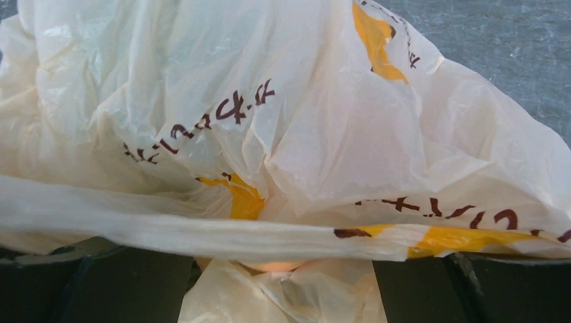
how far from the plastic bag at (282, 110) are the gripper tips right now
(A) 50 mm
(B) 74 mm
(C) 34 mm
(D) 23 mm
(B)
